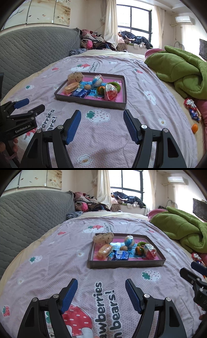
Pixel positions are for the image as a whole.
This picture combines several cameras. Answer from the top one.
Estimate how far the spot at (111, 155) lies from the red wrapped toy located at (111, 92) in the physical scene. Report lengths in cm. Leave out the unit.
20.7
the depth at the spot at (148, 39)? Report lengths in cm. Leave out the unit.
246.2
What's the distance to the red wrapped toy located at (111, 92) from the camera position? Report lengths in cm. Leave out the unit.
28.4
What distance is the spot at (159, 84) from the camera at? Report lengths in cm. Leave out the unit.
38.8
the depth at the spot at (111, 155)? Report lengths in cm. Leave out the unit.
13.8
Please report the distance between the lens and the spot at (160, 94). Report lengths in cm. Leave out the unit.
33.1
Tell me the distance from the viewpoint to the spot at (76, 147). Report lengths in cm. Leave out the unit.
15.1
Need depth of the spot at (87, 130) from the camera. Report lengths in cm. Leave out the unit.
19.8
